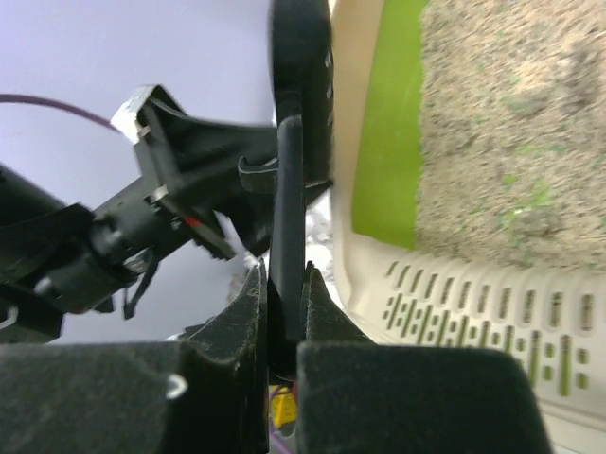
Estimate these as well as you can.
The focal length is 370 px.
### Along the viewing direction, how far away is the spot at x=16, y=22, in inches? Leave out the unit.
21.5

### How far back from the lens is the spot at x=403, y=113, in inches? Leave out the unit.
13.6

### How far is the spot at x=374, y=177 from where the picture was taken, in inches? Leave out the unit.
13.1

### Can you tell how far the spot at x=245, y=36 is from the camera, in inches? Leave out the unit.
27.8

